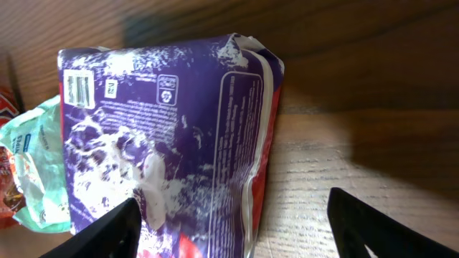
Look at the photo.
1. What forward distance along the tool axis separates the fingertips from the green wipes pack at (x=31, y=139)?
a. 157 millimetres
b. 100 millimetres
b
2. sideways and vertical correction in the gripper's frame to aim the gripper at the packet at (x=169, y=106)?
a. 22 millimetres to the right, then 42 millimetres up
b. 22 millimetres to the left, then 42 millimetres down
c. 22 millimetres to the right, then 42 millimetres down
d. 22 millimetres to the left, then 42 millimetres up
d
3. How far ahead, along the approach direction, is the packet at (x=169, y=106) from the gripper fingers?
12 millimetres
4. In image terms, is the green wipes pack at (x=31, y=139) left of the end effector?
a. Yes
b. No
a
